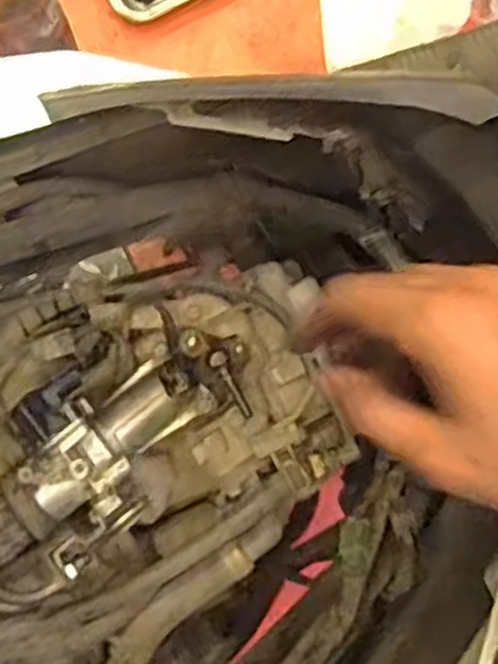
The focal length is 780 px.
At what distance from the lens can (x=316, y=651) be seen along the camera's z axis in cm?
44.7

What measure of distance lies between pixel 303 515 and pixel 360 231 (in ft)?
0.983

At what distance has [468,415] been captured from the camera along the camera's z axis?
26.4cm

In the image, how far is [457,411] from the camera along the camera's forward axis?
26.7 centimetres

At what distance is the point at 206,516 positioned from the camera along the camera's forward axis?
0.531 meters

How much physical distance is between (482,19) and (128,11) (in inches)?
17.86

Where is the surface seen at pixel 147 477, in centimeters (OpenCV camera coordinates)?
(-6.9, 9.6, 53.6)

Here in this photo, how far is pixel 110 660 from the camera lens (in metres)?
0.498

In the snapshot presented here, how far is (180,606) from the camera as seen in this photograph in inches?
20.08

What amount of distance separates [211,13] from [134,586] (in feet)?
2.469

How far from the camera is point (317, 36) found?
0.975 metres

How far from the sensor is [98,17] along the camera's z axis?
0.966 m

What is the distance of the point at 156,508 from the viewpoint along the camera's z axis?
1.756 ft

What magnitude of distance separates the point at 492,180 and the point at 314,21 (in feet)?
2.146

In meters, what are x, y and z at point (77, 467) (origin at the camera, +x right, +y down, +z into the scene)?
(-0.098, 0.076, 0.452)

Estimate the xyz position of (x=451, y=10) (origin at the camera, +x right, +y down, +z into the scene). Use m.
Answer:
(0.258, -0.410, 0.963)
